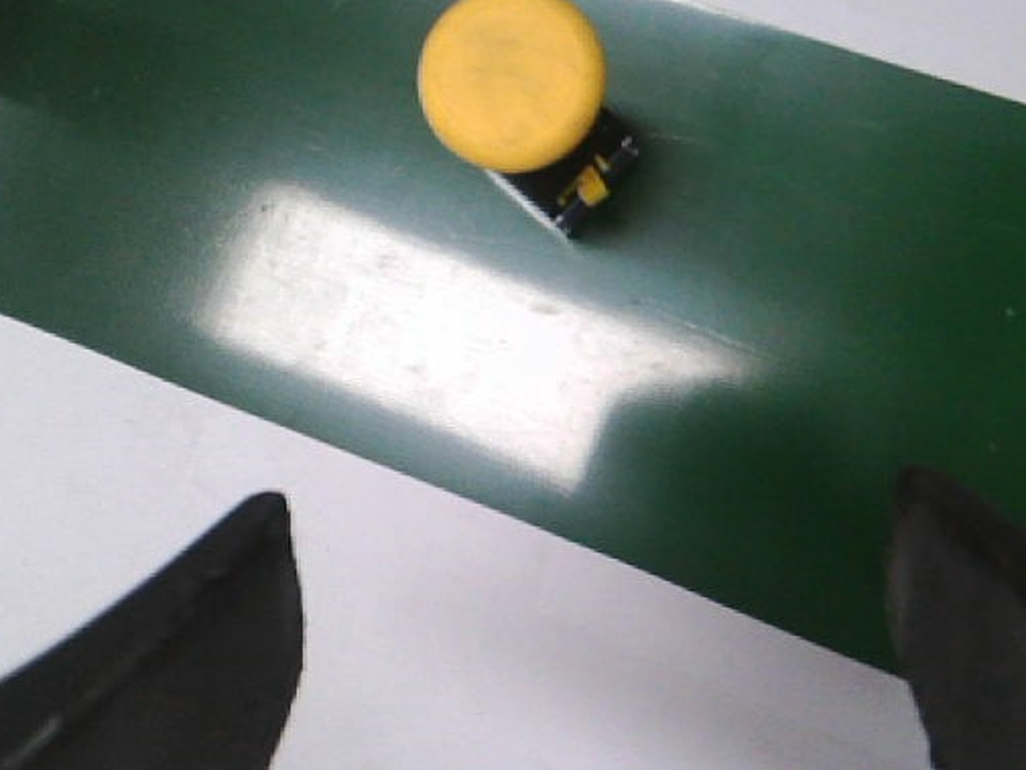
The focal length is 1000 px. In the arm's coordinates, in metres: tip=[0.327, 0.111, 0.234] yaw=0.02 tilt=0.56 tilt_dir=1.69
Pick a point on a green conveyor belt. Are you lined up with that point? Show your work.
Green conveyor belt: at (862, 269)
Going straight down, the gripper lands at: (641, 519)
Error right in the picture: about 0.058 m
Error up in the picture: about 0.063 m
Picture right, in the arm's axes = (cos(yaw), sin(yaw)) = (cos(0.02), sin(0.02)) = (1.000, 0.020)
Picture up, in the arm's axes = (-sin(yaw), cos(yaw)) = (-0.020, 1.000)
Move = error right * picture right + error up * picture up = 0.058 * (1.000, 0.020) + 0.063 * (-0.020, 1.000) = (0.057, 0.064) m
Goal = tip + move = (0.327, 0.111) + (0.057, 0.064) = (0.384, 0.175) m
Length of the move = sqrt(0.057^2 + 0.064^2) = 0.086 m
Lined up (within 0.02 m)? 0.086 >= 0.02, so no
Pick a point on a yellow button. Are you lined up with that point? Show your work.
Yellow button: at (515, 63)
Going straight down, the gripper lands at: (641, 519)
Error right in the picture: about -0.020 m
Error up in the picture: about 0.089 m
Picture right, in the arm's axes = (cos(yaw), sin(yaw)) = (cos(0.02), sin(0.02)) = (1.000, 0.020)
Picture up, in the arm's axes = (-sin(yaw), cos(yaw)) = (-0.020, 1.000)
Move = error right * picture right + error up * picture up = -0.020 * (1.000, 0.020) + 0.089 * (-0.020, 1.000) = (-0.022, 0.089) m
Goal = tip + move = (0.327, 0.111) + (-0.022, 0.089) = (0.305, 0.200) m
Length of the move = sqrt((-0.022)^2 + 0.089^2) = 0.092 m
Lined up (within 0.02 m)? 0.092 >= 0.02, so no
